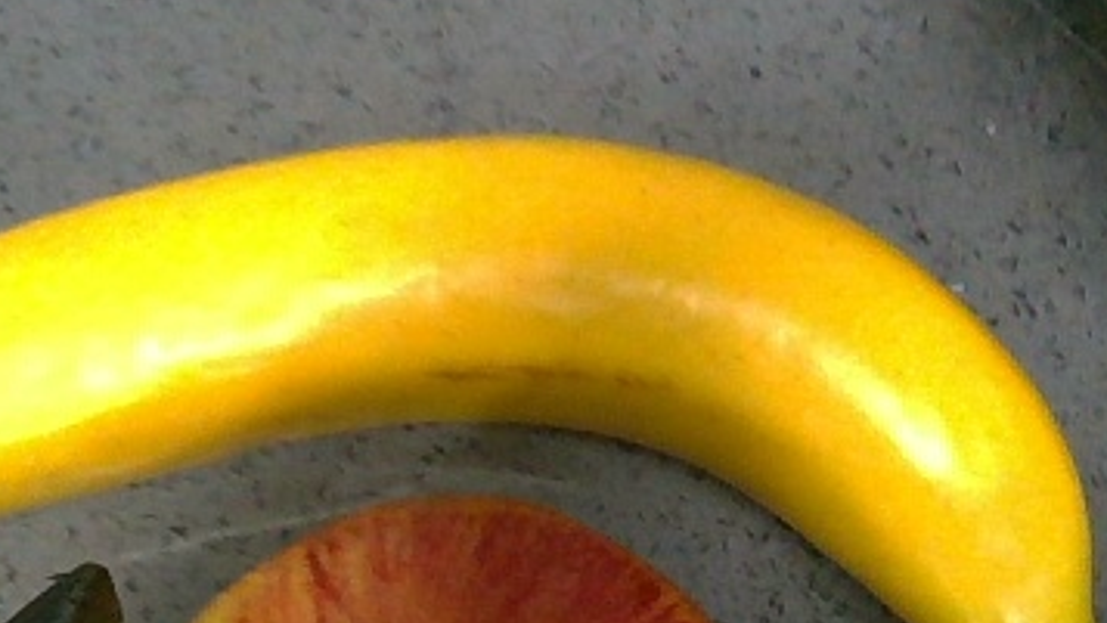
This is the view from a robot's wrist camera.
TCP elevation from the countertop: 2.9 inches
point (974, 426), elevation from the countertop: 1.4 inches
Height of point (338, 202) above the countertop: 1.5 inches
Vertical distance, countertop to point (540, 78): 0.0 inches
